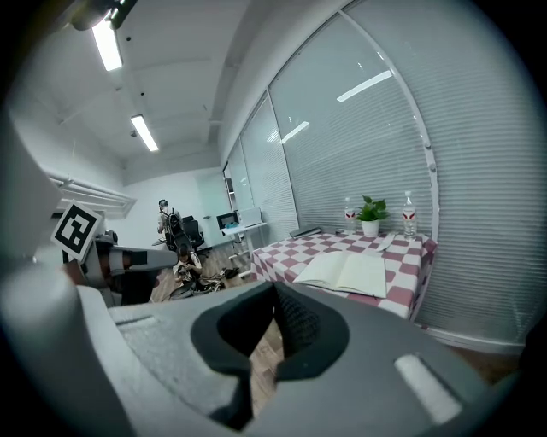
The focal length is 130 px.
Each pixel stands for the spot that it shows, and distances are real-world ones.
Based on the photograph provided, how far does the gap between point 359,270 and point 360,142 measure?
732 millimetres

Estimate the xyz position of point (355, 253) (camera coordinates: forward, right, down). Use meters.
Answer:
(0.512, 0.359, 0.153)

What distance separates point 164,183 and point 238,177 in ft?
7.739

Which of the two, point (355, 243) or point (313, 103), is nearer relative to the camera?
point (355, 243)

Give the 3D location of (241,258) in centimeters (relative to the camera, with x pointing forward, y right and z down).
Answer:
(262.6, -69.5, 81.6)

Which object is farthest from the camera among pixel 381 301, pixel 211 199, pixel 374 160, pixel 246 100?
pixel 211 199

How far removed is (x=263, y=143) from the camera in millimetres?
1524

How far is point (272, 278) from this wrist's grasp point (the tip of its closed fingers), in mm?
618

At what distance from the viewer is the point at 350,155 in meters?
0.718

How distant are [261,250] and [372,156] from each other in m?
0.895

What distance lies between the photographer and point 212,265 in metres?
2.536

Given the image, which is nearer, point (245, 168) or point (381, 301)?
point (381, 301)

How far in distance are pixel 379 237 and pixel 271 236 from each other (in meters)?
1.520

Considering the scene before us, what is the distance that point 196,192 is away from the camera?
3.385m

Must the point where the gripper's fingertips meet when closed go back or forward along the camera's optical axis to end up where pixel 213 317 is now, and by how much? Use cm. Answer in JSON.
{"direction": "back", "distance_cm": 5.6}

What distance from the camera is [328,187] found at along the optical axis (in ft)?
3.058

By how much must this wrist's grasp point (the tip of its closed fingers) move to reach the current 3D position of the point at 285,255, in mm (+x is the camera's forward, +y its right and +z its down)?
(568, 68, 140)

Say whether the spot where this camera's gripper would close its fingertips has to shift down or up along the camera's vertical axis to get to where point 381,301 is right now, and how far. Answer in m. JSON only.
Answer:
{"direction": "down", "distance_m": 0.155}

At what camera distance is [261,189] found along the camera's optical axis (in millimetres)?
1850

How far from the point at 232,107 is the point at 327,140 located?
2359mm

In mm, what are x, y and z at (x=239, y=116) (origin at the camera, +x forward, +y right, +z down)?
(1872, -606, -1808)

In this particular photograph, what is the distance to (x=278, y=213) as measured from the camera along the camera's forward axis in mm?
1634

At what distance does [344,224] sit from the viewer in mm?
894

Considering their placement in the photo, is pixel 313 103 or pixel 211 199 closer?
pixel 313 103

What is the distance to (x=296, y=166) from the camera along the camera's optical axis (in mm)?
1164

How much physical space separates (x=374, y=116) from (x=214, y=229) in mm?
3985

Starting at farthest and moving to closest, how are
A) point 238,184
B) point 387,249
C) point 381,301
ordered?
point 238,184
point 387,249
point 381,301
